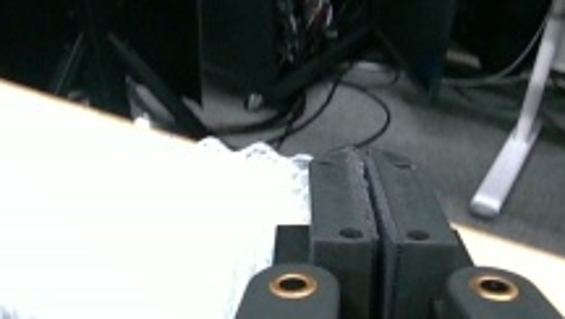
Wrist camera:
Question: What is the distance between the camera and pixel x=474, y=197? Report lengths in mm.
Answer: The camera is 1318 millimeters from pixel x=474, y=197.

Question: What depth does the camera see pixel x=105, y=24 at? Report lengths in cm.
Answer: Roughly 146.1 centimeters.

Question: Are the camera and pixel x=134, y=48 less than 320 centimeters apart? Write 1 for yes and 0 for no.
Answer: 1

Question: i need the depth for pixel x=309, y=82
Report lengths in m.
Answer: 1.749 meters or so.

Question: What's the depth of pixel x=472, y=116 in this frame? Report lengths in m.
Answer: Looks like 1.690 meters.

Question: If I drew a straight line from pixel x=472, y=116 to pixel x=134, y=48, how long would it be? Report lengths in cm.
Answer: Roughly 98.7 centimeters in a straight line.

